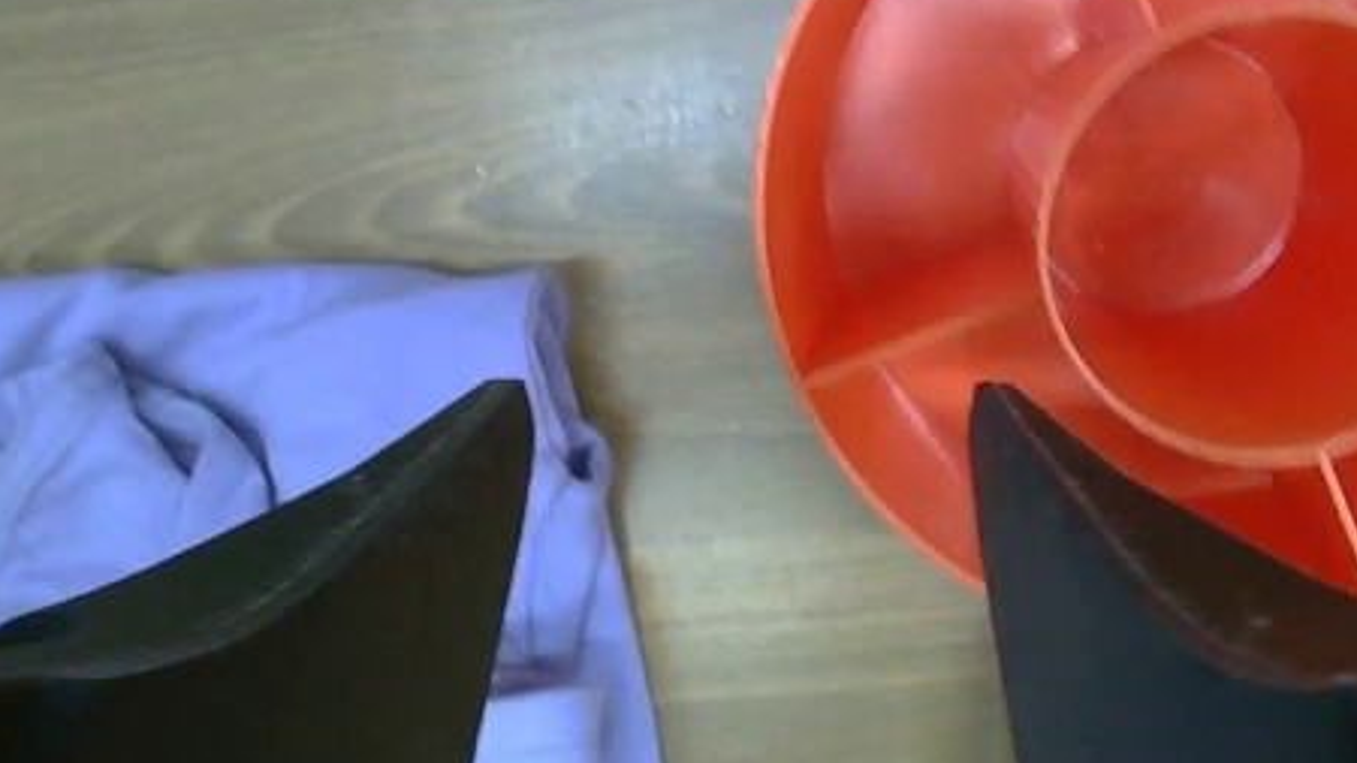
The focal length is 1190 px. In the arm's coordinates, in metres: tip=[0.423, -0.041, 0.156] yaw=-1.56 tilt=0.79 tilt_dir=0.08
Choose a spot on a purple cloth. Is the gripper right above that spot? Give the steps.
Purple cloth: at (43, 438)
Where the gripper would land: (777, 351)
Error right in the picture ≈ -0.180 m
Error up in the picture ≈ -0.034 m
Picture right, in the arm's axes = (cos(yaw), sin(yaw)) = (cos(-1.56), sin(-1.56)) = (0.011, -1.000)
Picture up, in the arm's axes = (-sin(yaw), cos(yaw)) = (1.000, 0.011)
Move = error right × picture right + error up × picture up = -0.180 × (0.011, -1.000) + (-0.034) × (1.000, 0.011) = (-0.036, 0.180) m
Target = tip + move = (0.423, -0.041) + (-0.036, 0.180) = (0.387, 0.139) m
Length of the move = √((-0.036)² + 0.180²) = 0.184 m
Lined up (within 0.02 m)? 0.184 ≥ 0.02, so no
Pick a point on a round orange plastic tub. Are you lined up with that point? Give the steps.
Round orange plastic tub: at (1255, 101)
Where the gripper would land: (777, 351)
Error right in the picture ≈ 0.093 m
Error up in the picture ≈ 0.042 m
Picture right, in the arm's axes = (cos(yaw), sin(yaw)) = (cos(-1.56), sin(-1.56)) = (0.011, -1.000)
Picture up, in the arm's axes = (-sin(yaw), cos(yaw)) = (1.000, 0.011)
Move = error right × picture right + error up × picture up = 0.093 × (0.011, -1.000) + 0.042 × (1.000, 0.011) = (0.043, -0.093) m
Target = tip + move = (0.423, -0.041) + (0.043, -0.093) = (0.466, -0.134) m
Length of the move = √(0.043² + (-0.093)²) = 0.102 m
Lined up (within 0.02 m)? 0.102 ≥ 0.02, so no
